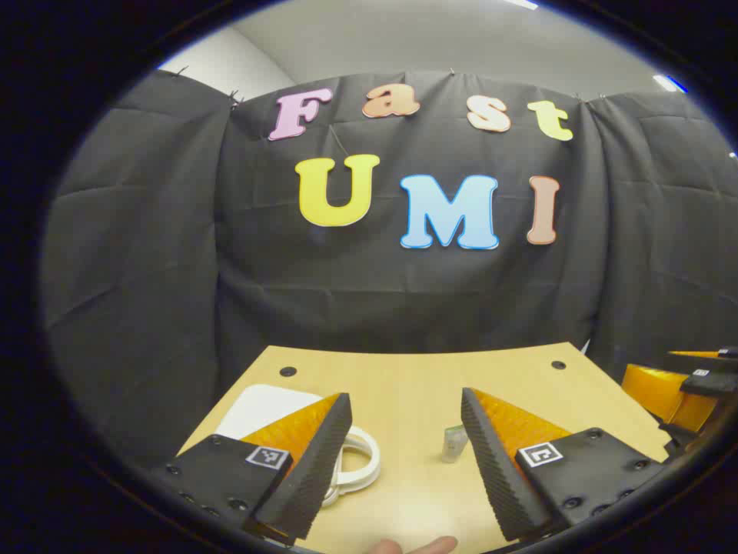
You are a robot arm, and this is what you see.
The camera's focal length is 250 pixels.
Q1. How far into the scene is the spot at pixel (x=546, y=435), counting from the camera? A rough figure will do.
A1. Looks like 3 inches.

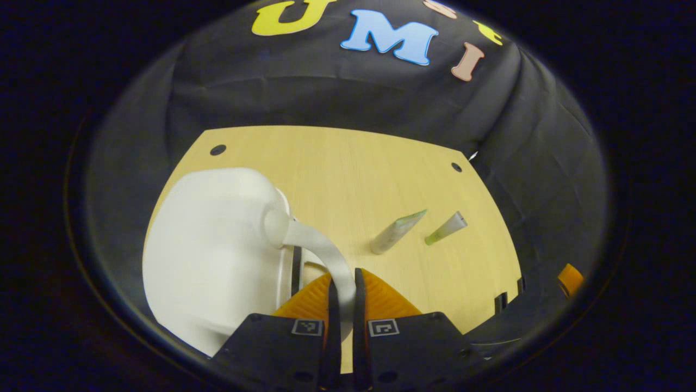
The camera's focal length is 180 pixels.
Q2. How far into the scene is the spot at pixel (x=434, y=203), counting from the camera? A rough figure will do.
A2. Looks like 17 inches.

